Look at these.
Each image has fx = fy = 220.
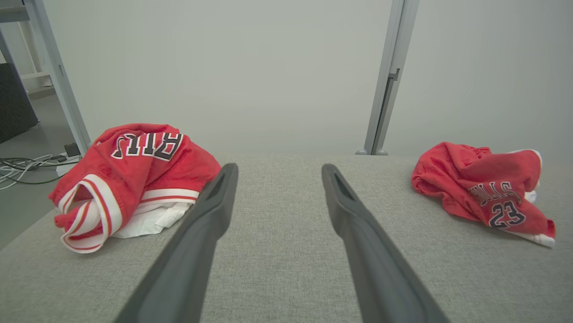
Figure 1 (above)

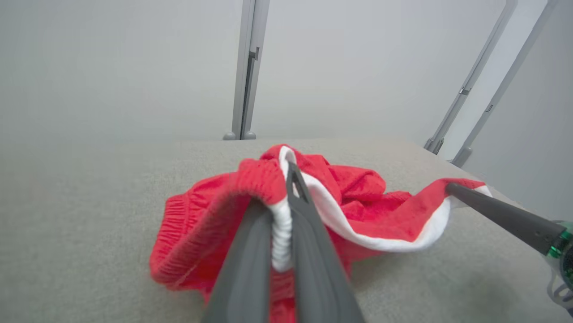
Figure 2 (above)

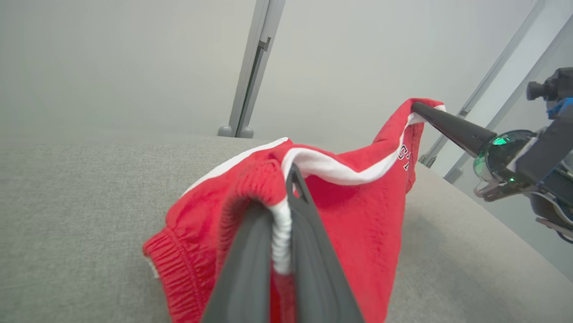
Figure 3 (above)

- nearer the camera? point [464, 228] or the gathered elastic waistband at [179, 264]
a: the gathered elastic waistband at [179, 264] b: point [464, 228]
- a: the gathered elastic waistband at [179, 264]
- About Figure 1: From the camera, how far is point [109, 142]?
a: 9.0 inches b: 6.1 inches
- a: 9.0 inches
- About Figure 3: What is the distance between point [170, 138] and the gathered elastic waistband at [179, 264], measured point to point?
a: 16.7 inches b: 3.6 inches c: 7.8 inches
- c: 7.8 inches
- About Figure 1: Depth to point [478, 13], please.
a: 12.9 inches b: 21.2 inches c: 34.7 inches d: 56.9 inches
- b: 21.2 inches
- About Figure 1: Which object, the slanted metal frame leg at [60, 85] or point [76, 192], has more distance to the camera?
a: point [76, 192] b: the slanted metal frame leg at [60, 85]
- b: the slanted metal frame leg at [60, 85]
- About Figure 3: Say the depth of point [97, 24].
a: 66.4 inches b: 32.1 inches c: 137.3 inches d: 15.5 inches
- d: 15.5 inches
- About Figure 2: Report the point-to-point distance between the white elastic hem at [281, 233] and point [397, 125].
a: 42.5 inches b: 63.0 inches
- a: 42.5 inches
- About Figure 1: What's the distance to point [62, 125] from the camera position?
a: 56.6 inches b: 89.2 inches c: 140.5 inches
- a: 56.6 inches
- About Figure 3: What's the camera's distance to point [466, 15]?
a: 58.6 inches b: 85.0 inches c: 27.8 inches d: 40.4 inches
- c: 27.8 inches
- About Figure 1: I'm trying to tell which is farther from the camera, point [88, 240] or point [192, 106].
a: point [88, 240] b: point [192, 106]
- b: point [192, 106]
